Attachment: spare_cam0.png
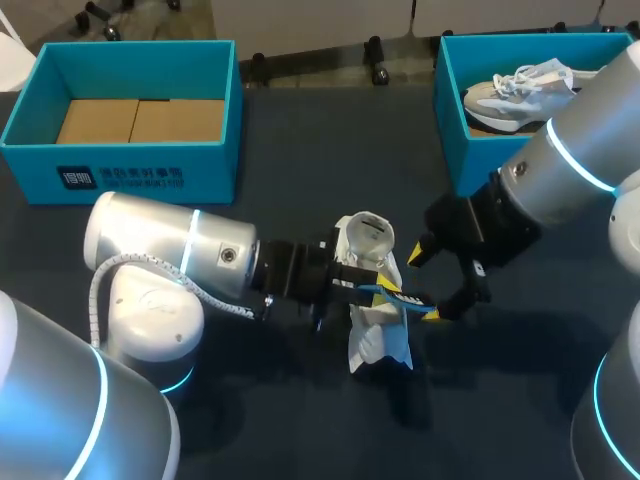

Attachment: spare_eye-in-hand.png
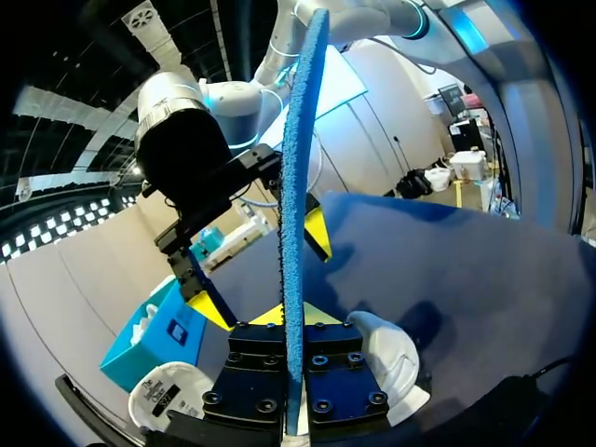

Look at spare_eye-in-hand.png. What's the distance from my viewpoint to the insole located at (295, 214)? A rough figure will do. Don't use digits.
Five centimetres.
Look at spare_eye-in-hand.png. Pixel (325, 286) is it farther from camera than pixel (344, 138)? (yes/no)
No.
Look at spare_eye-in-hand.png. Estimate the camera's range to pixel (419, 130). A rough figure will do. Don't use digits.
One hundred ninety-seven centimetres.
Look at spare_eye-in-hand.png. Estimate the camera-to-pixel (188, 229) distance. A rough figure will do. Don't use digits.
Fifteen centimetres.
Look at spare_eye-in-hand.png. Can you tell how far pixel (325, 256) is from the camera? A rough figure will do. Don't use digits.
Fourteen centimetres.
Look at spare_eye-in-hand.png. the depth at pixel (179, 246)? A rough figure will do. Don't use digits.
Fourteen centimetres.
